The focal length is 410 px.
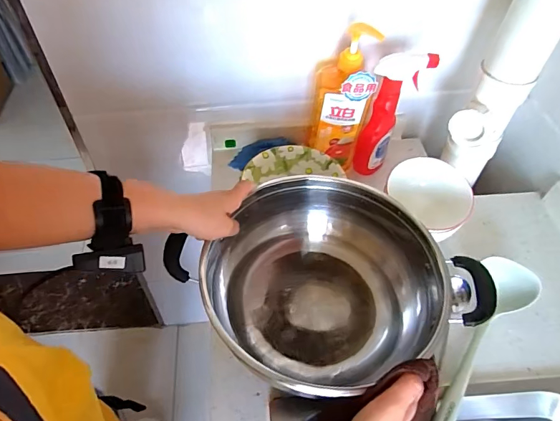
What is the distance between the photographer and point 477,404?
0.534 m

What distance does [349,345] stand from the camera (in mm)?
498

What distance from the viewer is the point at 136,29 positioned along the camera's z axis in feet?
2.158

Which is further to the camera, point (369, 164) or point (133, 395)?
point (133, 395)

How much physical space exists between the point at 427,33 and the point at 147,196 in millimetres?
583

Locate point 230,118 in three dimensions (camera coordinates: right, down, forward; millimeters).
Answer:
(-96, -174, 781)

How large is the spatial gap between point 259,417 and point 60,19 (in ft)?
2.109

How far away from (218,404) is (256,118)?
504mm

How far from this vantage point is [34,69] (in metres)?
2.338

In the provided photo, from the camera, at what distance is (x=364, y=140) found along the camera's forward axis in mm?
722

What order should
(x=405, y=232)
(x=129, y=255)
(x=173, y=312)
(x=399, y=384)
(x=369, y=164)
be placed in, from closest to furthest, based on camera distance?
1. (x=399, y=384)
2. (x=129, y=255)
3. (x=405, y=232)
4. (x=369, y=164)
5. (x=173, y=312)

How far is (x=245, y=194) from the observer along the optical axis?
1.646 ft

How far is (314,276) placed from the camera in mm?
552

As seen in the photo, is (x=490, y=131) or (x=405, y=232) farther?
(x=490, y=131)

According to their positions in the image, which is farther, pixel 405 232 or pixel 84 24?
pixel 84 24

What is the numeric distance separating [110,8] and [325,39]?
356 mm

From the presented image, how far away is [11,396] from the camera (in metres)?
0.234

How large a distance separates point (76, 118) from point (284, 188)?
442 mm

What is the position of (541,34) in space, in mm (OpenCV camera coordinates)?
(343, -231, 567)

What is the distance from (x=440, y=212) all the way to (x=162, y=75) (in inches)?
20.71

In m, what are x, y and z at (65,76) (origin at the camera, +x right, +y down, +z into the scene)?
(-0.360, -0.224, 0.672)

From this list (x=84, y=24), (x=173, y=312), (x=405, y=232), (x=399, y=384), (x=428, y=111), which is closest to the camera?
(x=399, y=384)

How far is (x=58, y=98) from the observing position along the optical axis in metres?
0.708
